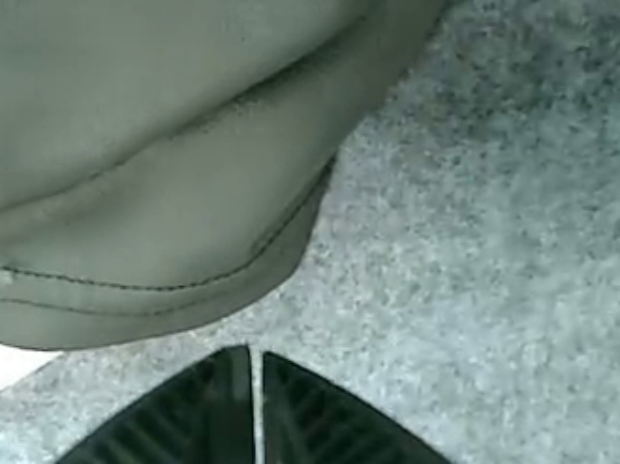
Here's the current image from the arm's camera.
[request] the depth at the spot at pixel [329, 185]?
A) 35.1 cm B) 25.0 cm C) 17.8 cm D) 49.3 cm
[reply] C
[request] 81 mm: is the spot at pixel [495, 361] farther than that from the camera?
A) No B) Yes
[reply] B
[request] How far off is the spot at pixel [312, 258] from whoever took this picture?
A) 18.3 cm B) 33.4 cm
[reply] A
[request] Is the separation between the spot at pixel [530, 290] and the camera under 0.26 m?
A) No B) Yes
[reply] B
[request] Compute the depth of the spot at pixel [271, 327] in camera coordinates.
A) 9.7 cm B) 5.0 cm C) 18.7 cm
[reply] C
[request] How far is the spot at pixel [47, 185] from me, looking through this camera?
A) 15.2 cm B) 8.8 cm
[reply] A
